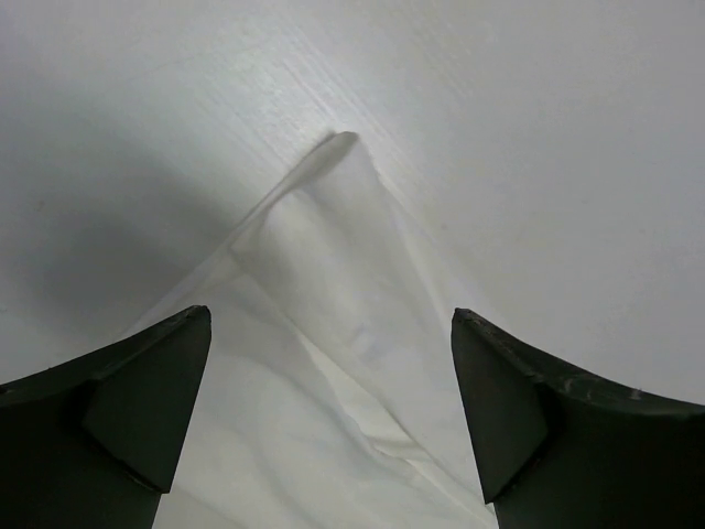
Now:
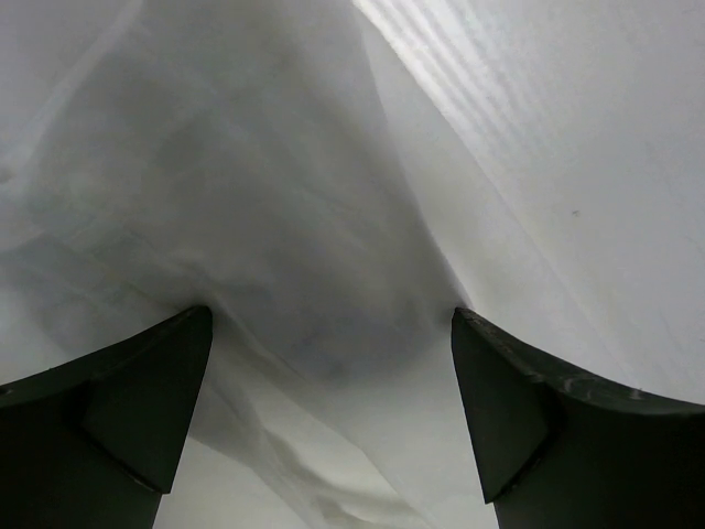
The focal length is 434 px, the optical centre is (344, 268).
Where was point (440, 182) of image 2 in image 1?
[306, 256]
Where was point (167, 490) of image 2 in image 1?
on the gripper
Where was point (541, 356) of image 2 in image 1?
on the gripper
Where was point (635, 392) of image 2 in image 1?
on the gripper
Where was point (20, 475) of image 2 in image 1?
on the gripper
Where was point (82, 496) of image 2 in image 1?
on the gripper
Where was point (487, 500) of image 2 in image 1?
on the gripper
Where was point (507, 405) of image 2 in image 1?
on the gripper
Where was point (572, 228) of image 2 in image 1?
[381, 273]
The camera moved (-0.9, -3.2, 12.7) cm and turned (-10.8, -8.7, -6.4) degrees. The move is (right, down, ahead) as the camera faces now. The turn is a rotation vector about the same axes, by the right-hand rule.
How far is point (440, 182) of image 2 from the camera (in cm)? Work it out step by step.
Same point in image 1: (306, 256)
Lens distortion: small
Corrected for the turn = (306, 256) rotated by (10.8, 8.7, 6.4) degrees = (378, 172)
Parallax in x = 378 - 440 = -62 px
Pixels from centre = 378 - 344 = 34 px
Depth = (focal length · move right - pixels from centre · move ahead) / parallax = (434 · (-0.9) - 34 · 12.7) / (-62) = (-390.6 - 431.8) / (-62) = -822.4 / (-62) = 13.3 cm
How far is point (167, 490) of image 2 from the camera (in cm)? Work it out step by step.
Same point in image 1: it moves with the camera, so can't triangulate
Depth ≈ 11.7 cm
